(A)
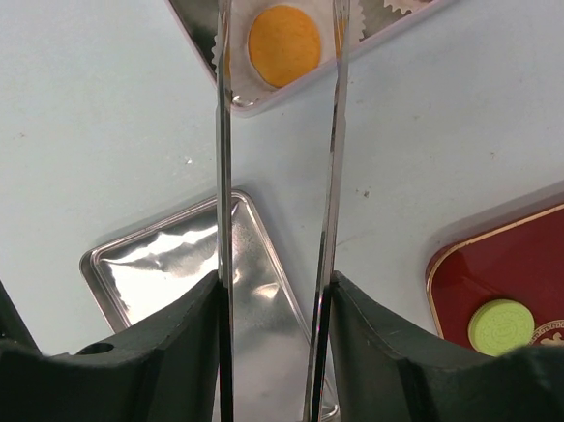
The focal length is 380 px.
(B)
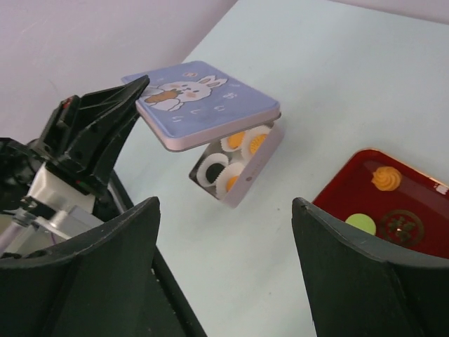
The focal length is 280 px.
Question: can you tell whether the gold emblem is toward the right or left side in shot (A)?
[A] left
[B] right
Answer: B

